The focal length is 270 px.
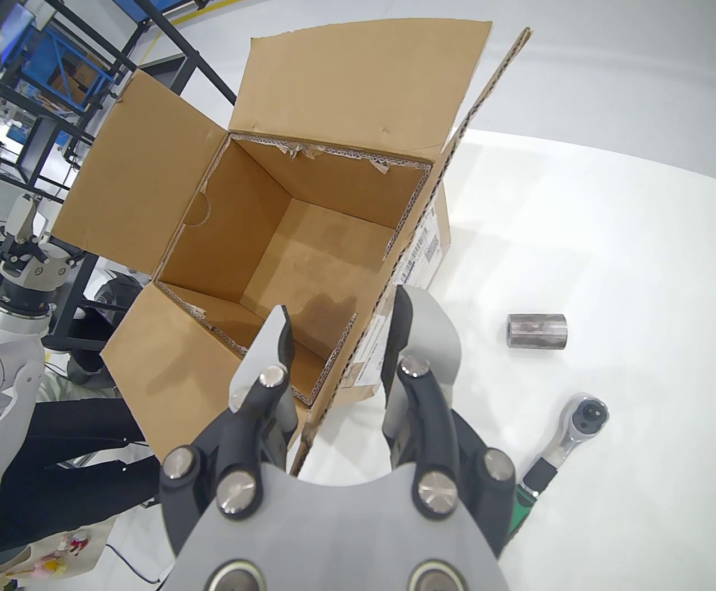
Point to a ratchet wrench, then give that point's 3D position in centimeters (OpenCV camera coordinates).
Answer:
[566, 442], at (22.6, 15.3, 26.8)

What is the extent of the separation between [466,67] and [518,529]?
0.44 meters

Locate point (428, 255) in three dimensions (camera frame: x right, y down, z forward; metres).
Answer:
(0.086, -0.043, 0.297)

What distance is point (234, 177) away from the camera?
1.262ft

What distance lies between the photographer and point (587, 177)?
0.998ft

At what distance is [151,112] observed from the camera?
0.31 meters

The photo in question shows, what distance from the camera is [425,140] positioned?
22.6cm

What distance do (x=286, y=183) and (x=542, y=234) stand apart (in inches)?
14.52

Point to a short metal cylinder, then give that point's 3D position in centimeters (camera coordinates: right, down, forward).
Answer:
(537,332), at (19.3, 3.8, 27.2)

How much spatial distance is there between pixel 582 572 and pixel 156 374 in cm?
48.3

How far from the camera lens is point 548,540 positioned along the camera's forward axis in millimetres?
256

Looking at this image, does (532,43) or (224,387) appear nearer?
(224,387)

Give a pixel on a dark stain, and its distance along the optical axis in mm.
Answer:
(329, 305), 410 mm

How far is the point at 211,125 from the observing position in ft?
1.14

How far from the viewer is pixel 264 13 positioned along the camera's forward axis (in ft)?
6.27

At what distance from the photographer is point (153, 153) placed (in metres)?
0.32

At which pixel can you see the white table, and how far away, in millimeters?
[586,224], 297 millimeters

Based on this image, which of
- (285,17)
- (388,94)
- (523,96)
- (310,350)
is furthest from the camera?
(285,17)

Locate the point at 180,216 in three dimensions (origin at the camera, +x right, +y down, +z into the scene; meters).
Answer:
(-0.228, -0.106, 0.356)

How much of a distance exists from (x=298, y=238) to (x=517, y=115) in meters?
1.11

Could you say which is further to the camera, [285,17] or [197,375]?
[285,17]
